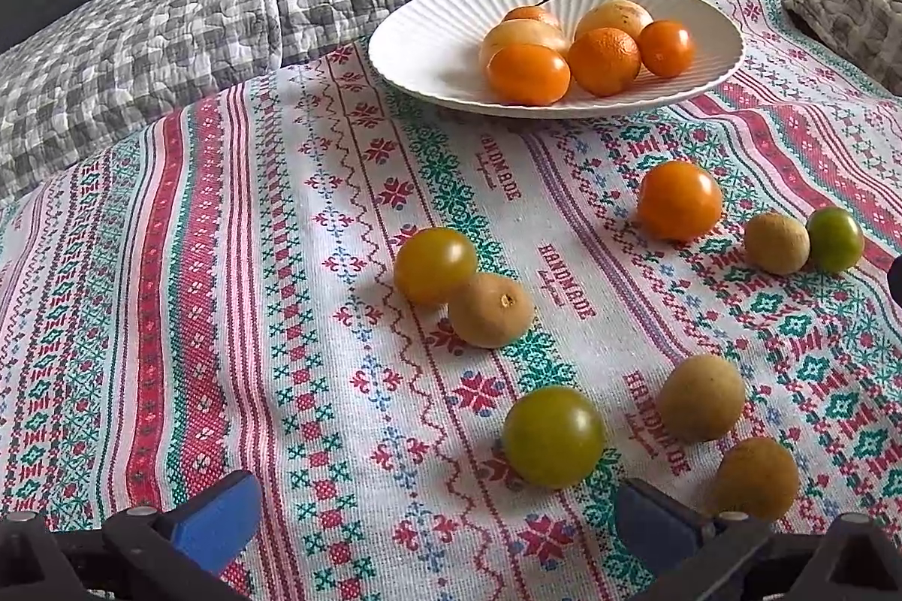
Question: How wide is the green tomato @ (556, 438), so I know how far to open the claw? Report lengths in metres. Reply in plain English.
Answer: The green tomato @ (556, 438): about 0.029 metres.

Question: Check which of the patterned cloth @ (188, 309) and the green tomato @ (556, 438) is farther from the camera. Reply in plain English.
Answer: The patterned cloth is the farther one.

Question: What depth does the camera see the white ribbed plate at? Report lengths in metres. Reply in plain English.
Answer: The depth is 0.300 metres.

